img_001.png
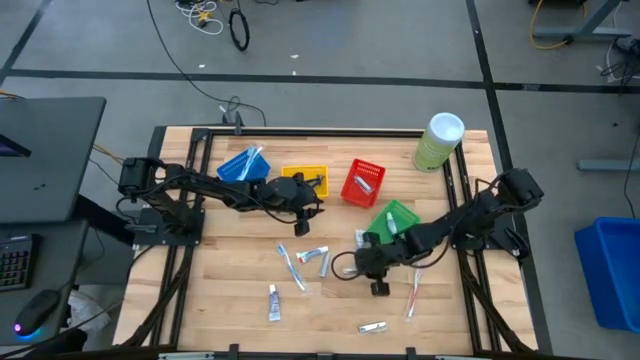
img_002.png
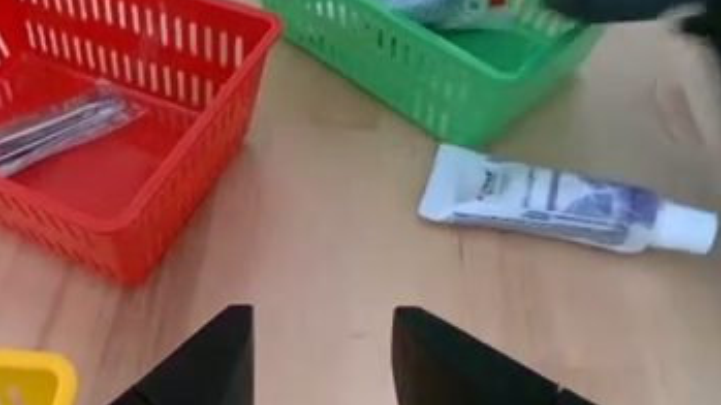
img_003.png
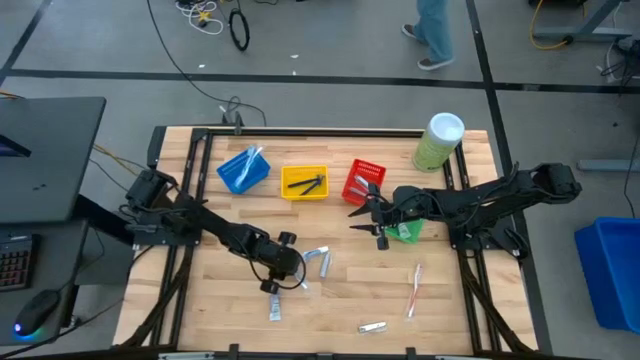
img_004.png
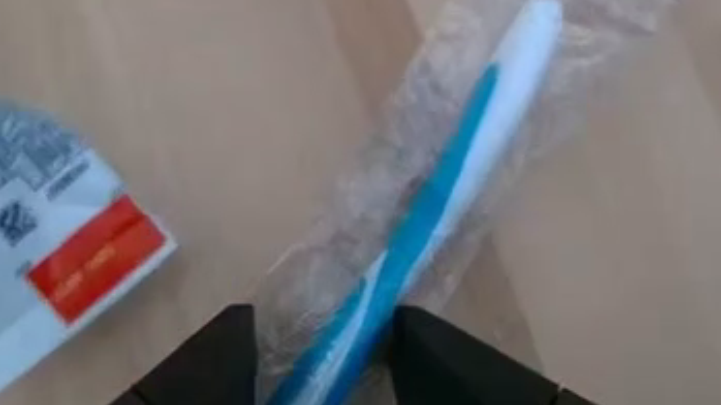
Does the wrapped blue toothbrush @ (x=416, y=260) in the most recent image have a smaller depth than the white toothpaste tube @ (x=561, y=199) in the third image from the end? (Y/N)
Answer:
Y
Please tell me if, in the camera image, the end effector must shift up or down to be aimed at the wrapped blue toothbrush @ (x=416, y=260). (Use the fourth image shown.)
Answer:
up
